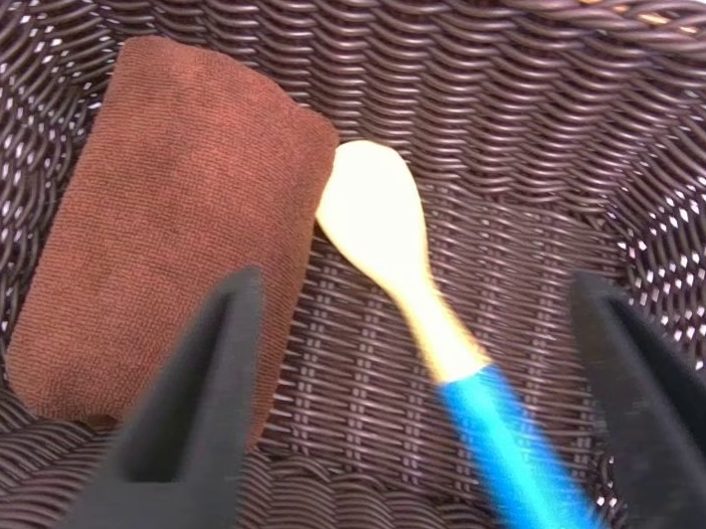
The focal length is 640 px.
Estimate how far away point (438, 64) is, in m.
0.219
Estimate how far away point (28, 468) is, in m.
0.187
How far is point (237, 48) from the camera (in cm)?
23.0
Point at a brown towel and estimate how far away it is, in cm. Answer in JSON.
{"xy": [205, 161], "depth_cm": 19.1}
